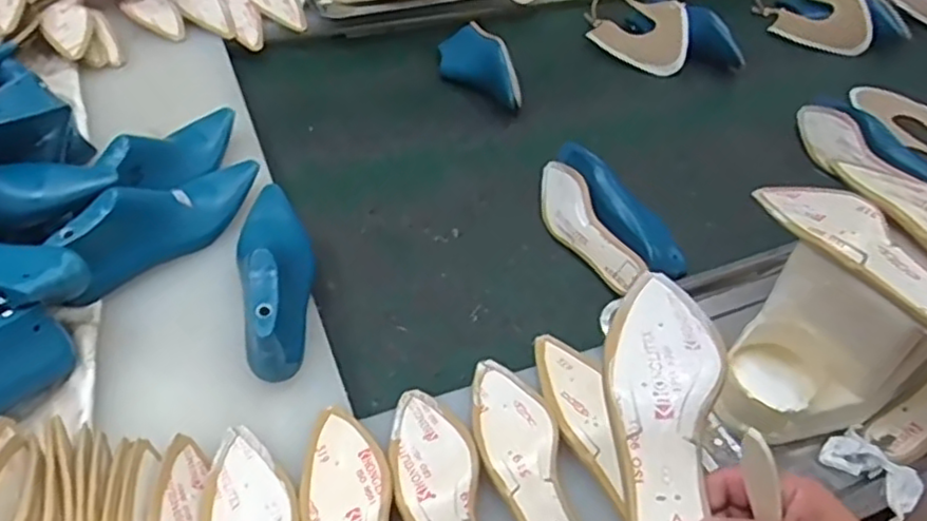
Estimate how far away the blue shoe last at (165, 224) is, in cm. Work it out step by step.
Edge pixels: (78, 254), (259, 165)
True span ≈ 23.3 cm
Apparent span = √((259 − 78)² + (254 − 165)²) = 202 px
Focal length ≈ 690 px
Depth = focal length × true span ÷ apparent span = 690 × 23.3 ÷ 202 = 79.6 cm
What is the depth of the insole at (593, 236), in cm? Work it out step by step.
Edge pixels: (542, 171), (628, 290)
True span ≈ 20.1 cm
Apparent span = √((628 − 542)² + (290 − 171)²) = 147 px
Depth = focal length × true span ÷ apparent span = 690 × 20.1 ÷ 147 = 94.3 cm
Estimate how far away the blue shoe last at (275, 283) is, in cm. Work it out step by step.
Edge pixels: (267, 184), (289, 378)
True span ≈ 21.2 cm
Apparent span = √((289 − 267)² + (378 − 184)²) = 195 px
Depth = focal length × true span ÷ apparent span = 690 × 21.2 ÷ 195 = 75.0 cm
